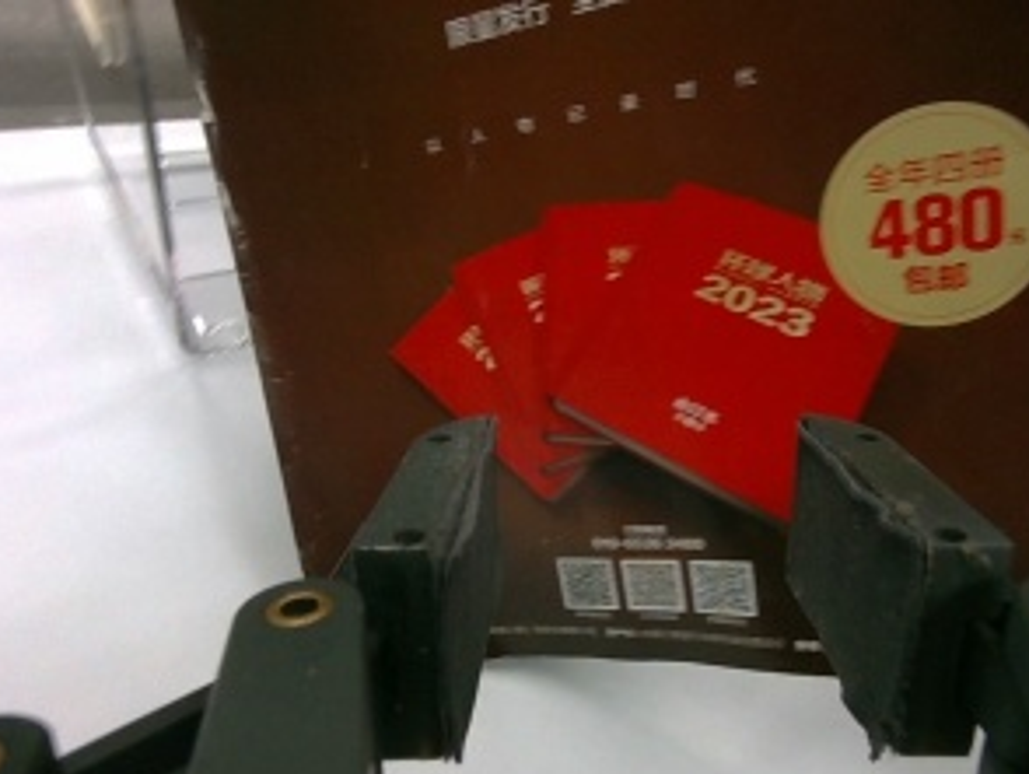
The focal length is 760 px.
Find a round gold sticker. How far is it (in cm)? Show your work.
Position in the image: (939, 208)
Endpoints: (941, 103), (941, 323)
Span in pixels = 323 - 103 = 220 px
True span ~ 4.7 cm
Depth = focal length * true span / span in pixels = 760 * 4.7 / 220 = 16.2 cm
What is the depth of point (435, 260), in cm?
20.4
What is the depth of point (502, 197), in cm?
19.6
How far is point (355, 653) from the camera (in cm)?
6.2
